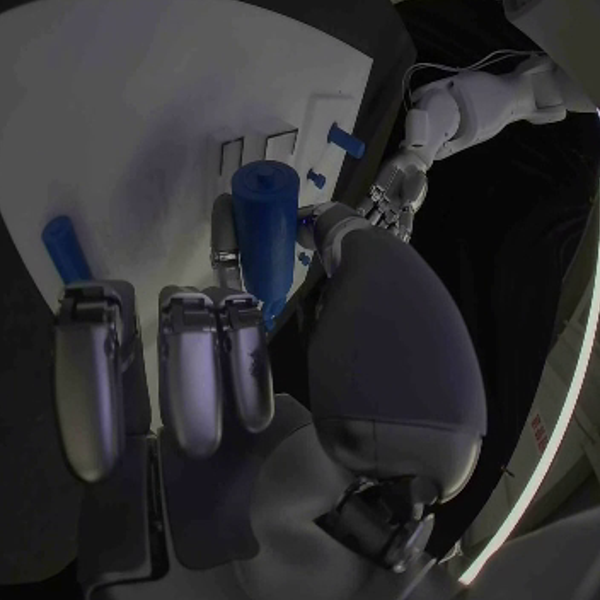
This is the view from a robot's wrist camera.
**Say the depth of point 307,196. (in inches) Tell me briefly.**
Depth: 11.2 inches.

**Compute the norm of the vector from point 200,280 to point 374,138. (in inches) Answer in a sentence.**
It comes to 18.4 inches.

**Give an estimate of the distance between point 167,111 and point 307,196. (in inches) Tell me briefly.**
Around 8.4 inches, point to point.

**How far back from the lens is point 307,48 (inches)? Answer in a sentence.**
It's about 5.7 inches away.

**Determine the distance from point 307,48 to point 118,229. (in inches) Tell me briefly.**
Straight line: 7.1 inches.

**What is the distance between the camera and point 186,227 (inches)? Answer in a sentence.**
It's about 5.6 inches away.

